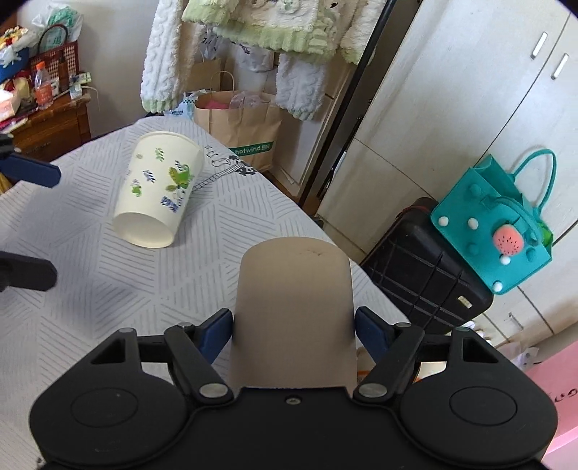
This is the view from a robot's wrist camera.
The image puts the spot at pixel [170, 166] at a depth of 18.5 centimetres.
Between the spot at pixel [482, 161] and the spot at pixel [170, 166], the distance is 67.4 centimetres.
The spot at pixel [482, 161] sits 51.6 centimetres from the camera.
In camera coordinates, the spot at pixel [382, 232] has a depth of 90.8 centimetres.
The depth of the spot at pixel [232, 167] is 27.6 centimetres.
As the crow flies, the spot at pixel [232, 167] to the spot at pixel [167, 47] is 61.1 centimetres.
